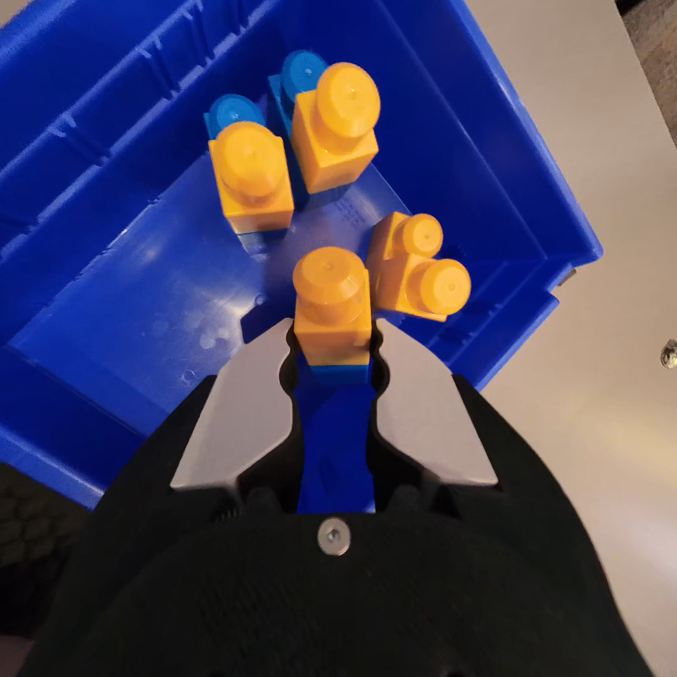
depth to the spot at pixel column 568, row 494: 35.2cm
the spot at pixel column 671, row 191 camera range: 28.2cm
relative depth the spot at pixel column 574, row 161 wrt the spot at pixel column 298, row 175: 8.3cm
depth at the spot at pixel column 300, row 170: 16.3cm
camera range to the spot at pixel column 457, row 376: 9.3cm
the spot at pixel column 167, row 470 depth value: 6.5cm
